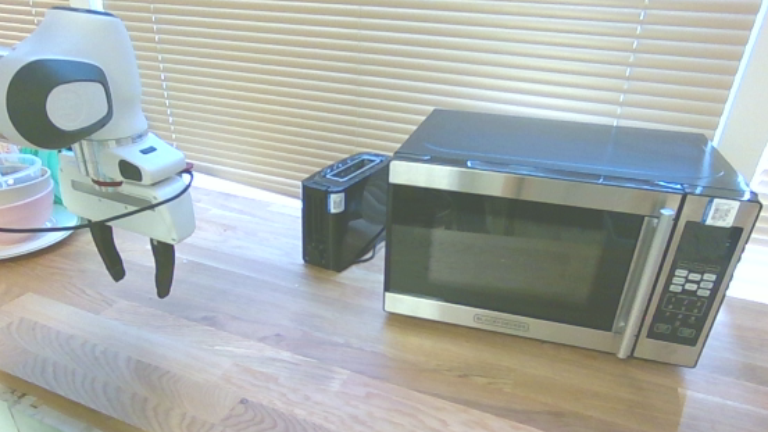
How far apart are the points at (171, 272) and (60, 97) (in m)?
0.268
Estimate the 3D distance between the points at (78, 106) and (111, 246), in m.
0.251
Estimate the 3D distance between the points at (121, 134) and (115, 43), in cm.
9.4
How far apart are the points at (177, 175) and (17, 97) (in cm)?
18.1
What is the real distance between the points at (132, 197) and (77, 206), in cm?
10.7
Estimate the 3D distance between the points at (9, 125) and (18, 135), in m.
0.011
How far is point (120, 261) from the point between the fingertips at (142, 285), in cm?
4.7
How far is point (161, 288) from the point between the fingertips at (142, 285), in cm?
5.3
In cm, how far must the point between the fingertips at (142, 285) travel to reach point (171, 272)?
6.2
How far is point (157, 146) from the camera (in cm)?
65.0
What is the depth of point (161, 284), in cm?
72.1
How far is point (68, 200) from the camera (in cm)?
71.7
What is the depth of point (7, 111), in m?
0.505
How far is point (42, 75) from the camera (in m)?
0.506
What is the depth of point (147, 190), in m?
0.628
